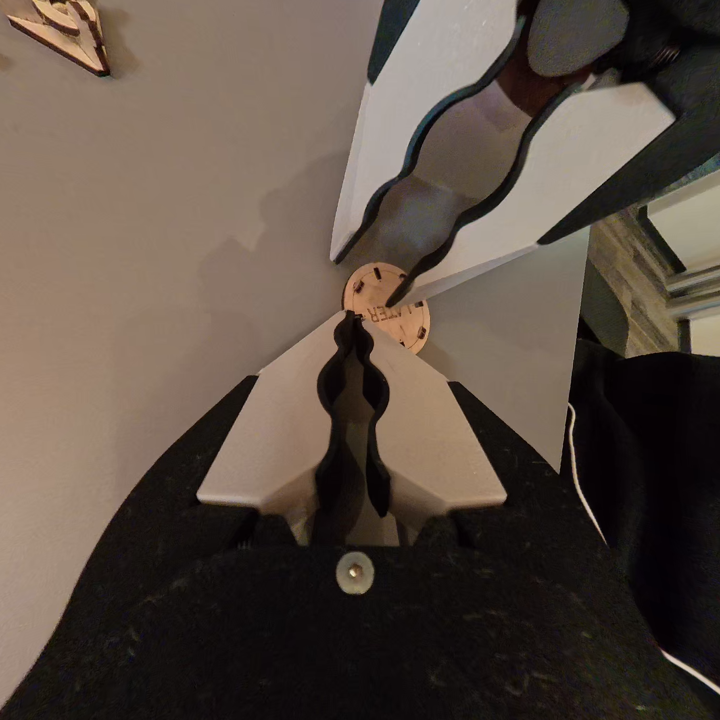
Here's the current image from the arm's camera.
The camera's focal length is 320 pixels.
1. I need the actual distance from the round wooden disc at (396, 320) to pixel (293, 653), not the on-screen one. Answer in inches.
around 5.6 inches
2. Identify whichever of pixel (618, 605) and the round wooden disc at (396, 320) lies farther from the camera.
the round wooden disc at (396, 320)
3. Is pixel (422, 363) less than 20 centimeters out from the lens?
yes
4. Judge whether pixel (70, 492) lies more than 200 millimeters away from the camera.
no
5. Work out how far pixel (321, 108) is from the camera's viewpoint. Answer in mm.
around 173 millimeters
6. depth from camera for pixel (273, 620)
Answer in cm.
around 4.6 centimeters
